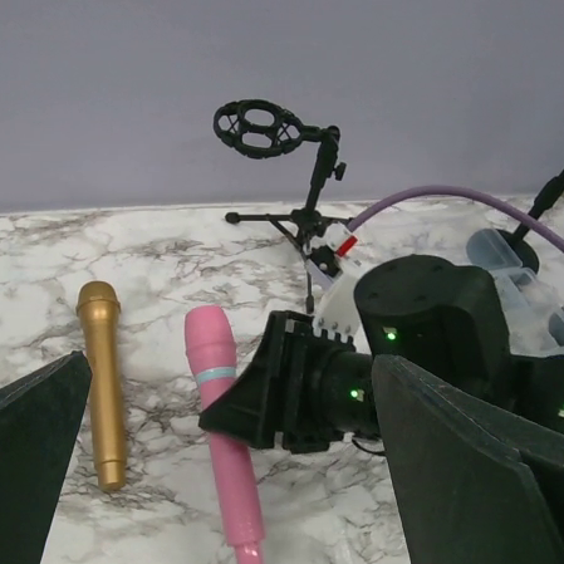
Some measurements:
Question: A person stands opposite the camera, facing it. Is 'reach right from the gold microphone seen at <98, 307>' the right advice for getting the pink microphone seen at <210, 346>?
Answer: no

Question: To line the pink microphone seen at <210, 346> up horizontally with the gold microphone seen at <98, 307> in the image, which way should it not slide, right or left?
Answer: right

